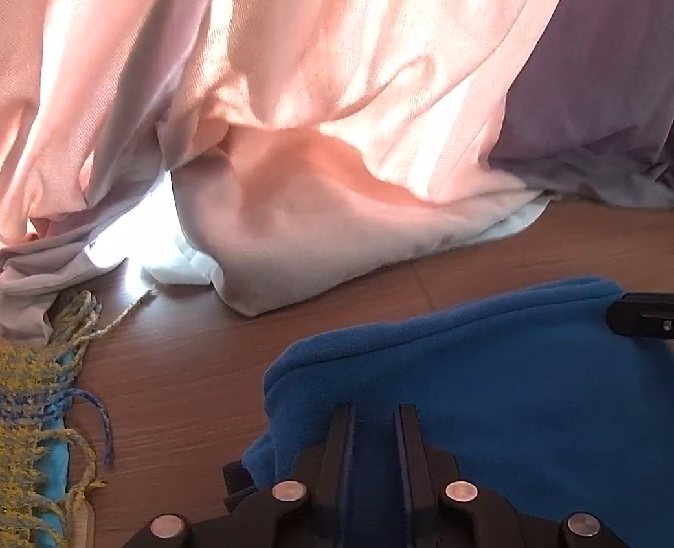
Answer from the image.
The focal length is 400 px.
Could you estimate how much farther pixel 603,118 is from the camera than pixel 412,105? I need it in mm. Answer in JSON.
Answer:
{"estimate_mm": 58}
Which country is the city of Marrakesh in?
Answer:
Marrakesh is in Morocco.
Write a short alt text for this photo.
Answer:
A black gripper hovers over blue fabric on a wooden surface, with sunlit pink curtain-like fabric behind it.
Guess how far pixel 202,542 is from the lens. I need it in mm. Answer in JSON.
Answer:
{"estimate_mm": 60}
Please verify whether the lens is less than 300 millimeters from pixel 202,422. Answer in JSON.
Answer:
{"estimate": true}
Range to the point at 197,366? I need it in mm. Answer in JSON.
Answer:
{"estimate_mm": 277}
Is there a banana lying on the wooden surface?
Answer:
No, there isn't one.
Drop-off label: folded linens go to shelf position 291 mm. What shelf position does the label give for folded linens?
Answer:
The label gives a shelf position of 291 mm.
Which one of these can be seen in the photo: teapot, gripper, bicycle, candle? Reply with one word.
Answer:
Gripper
